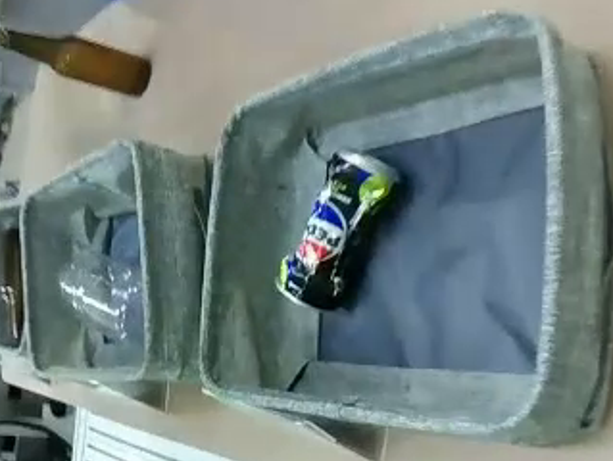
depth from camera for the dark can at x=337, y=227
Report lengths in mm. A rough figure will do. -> ~479 millimeters
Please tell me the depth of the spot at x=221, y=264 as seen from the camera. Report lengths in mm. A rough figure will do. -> ~521 millimeters
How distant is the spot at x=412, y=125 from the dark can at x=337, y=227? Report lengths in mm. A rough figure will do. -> ~92 millimeters
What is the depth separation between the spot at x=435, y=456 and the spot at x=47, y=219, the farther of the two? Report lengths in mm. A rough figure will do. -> ~371 millimeters
